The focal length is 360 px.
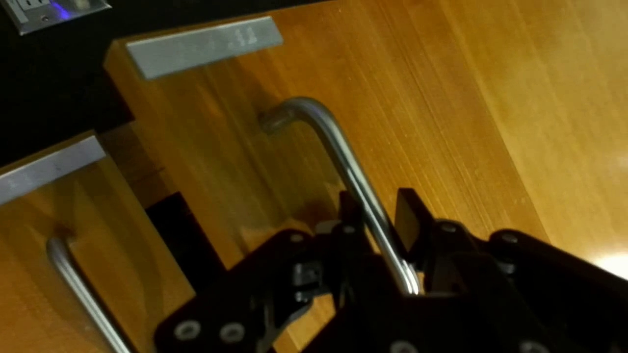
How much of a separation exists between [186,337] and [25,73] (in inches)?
23.60

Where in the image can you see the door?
[403,108]

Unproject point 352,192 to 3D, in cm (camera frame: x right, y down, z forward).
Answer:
(1.7, 0.7, 16.8)

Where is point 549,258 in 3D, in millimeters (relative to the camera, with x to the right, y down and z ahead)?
(71, 25, 110)

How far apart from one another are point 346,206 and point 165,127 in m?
0.093

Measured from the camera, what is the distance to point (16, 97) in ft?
1.632

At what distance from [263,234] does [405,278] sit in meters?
0.074

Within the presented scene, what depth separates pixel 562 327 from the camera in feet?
0.340

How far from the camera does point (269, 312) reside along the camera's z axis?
10.3 centimetres

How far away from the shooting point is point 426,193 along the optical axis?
9.94 inches

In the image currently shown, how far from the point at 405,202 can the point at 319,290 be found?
0.187 ft

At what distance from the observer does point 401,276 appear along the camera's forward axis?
153mm

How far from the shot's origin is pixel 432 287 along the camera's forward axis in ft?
0.411

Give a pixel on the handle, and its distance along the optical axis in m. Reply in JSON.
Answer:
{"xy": [349, 162], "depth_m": 0.166}

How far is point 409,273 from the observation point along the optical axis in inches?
6.01

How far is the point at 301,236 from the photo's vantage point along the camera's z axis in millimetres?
120
